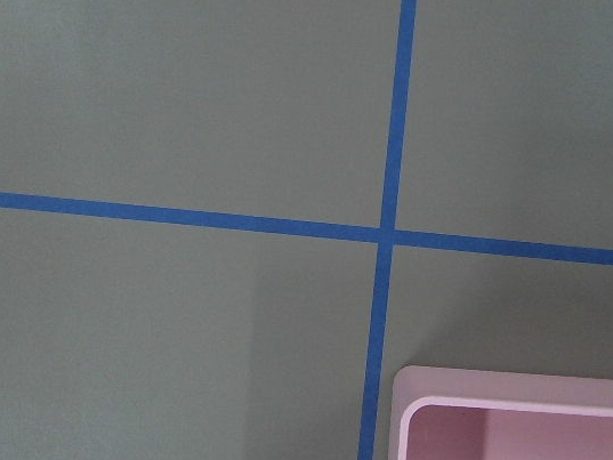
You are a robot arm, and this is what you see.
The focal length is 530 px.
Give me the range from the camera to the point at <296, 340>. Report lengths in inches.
13.7in
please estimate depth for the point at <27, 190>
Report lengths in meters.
0.358m
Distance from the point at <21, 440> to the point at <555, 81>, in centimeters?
42.6cm
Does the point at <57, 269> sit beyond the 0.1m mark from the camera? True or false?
true
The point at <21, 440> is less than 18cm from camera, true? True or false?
false
